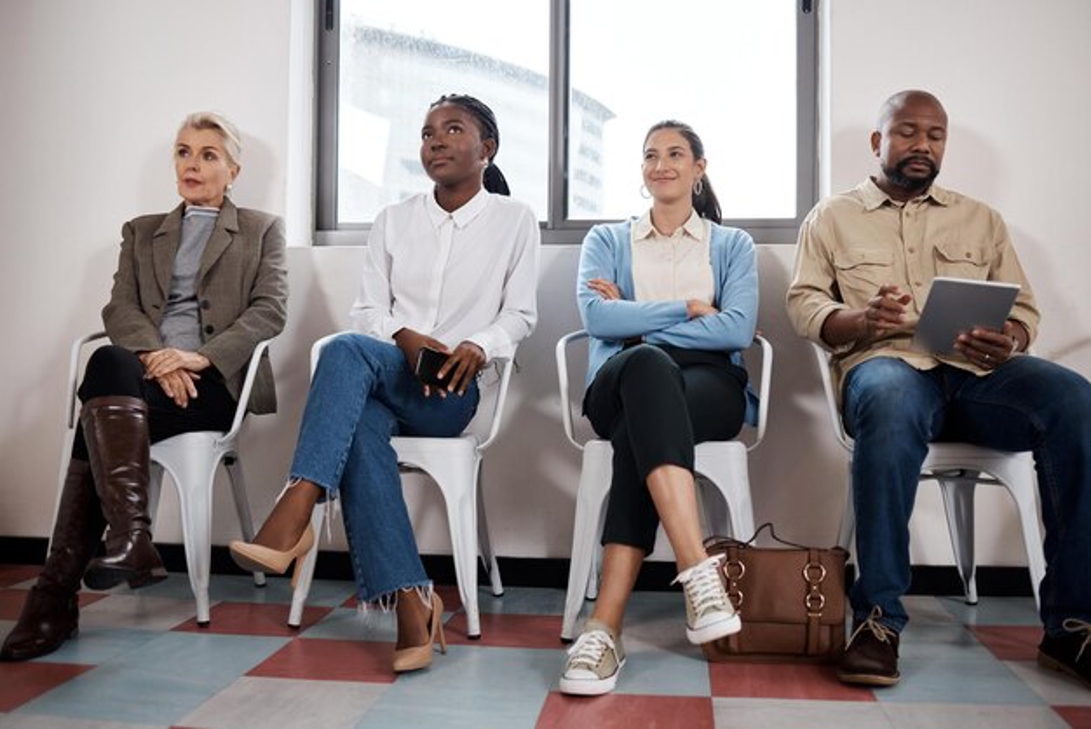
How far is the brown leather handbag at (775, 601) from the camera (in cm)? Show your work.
Opposite edges: (707, 551), (848, 552)
Actual size: about 28.1 cm
Size in pixels = sqrt((848 - 707)^2 + (552 - 551)^2) = 141 px
Focal length: about 960 px
Distance from the camera = focal length * actual size / size in pixels = 960 * 28.1 / 141 = 191.3 cm
